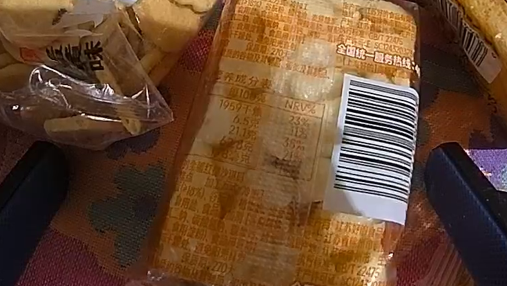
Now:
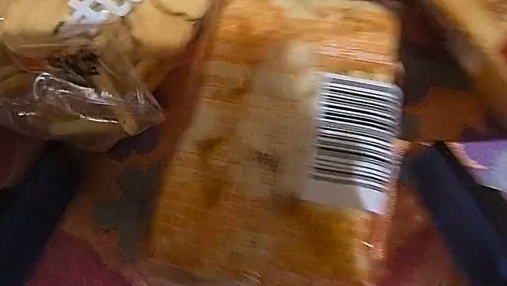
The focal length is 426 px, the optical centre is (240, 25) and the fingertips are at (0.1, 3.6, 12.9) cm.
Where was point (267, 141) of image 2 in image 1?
[286, 146]
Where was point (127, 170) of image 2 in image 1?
[123, 169]
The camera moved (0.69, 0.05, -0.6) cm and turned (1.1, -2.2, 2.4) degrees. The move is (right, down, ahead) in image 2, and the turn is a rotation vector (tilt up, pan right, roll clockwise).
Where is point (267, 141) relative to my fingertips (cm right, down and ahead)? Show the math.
In image 1: (286, 146)
Lens distortion: small
Corrected for the turn = (286, 146) rotated by (-1.1, 2.2, -2.4) degrees = (308, 153)
Parallax in x = 308 - 267 = 41 px
Pixels from centre = 308 - 240 = 68 px
Depth = (focal length * move right - pixels from centre * move ahead) / parallax = (426 * 0.69 - 68 * (-0.6)) / 41 = (293.94 - (-40.8)) / 41 = 334.74 / 41 = 8.2 cm
Right of the camera = (x - centre x) * depth / focal length = (267 - 240) * 8.2 / 426 = 0.5 cm
Down from the camera = (y - centre y) * depth / focal length = (141 - 25) * 8.2 / 426 = 2.2 cm
Offset = (right, down, depth) - fingertips = (0.5, 2.2, 8.2) - (0.1, 3.6, 12.9) = (0.4, -1.4, -4.7) cm
Between the fingers? no
